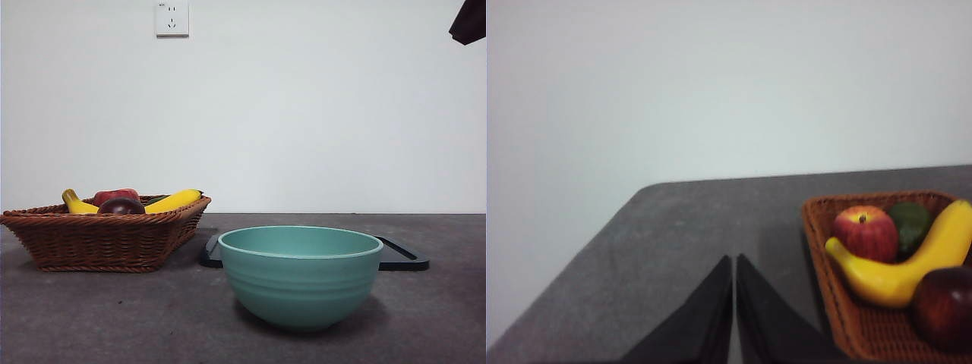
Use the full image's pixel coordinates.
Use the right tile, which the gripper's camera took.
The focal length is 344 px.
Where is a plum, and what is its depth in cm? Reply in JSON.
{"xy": [944, 306], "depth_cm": 26.5}
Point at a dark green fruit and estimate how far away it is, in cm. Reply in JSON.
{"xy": [910, 223], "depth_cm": 39.2}
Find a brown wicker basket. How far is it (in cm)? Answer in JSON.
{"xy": [844, 304], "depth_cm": 27.5}
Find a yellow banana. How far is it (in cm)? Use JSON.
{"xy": [911, 261], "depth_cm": 33.6}
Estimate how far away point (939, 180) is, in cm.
64.5
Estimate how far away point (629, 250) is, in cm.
50.2
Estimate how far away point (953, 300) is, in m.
0.26
